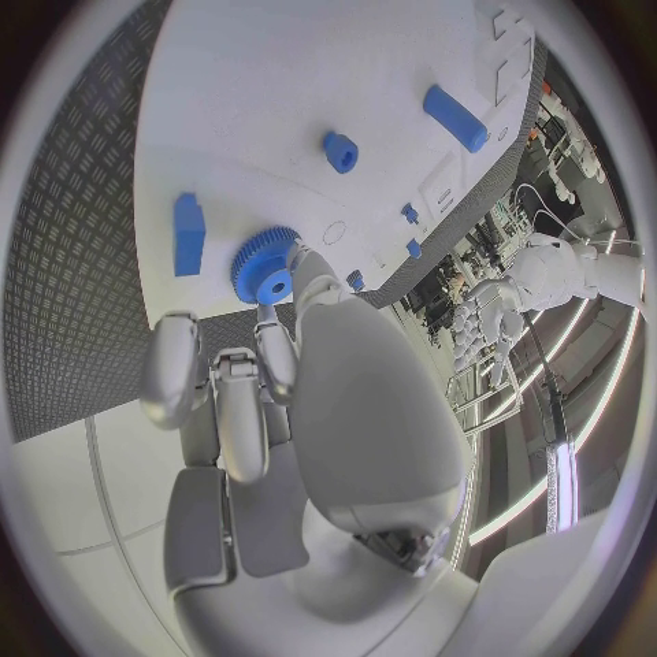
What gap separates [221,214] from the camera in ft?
0.274

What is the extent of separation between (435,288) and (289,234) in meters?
2.074

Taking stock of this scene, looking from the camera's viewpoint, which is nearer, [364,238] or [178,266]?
[178,266]

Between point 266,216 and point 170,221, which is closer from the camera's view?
point 170,221

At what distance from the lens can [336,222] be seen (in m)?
0.148

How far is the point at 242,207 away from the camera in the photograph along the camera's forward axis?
3.52 inches

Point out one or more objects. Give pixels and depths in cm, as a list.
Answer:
- blue gear [263, 267]: 12.1 cm

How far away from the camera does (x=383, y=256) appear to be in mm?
268

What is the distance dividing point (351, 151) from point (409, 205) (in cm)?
15.7

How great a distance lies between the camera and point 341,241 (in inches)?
6.91

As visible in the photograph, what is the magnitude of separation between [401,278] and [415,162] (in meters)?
0.350

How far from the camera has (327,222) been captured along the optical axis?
0.143 metres

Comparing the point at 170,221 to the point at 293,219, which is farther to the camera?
the point at 293,219

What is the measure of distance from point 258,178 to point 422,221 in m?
0.249

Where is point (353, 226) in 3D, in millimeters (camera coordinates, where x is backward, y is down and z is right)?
(-167, -79, 31)

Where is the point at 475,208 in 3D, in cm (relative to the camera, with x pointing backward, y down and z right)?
(-34.7, -25.4, 40.6)

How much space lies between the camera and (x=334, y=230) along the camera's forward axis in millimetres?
156

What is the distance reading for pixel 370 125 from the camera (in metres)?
0.084
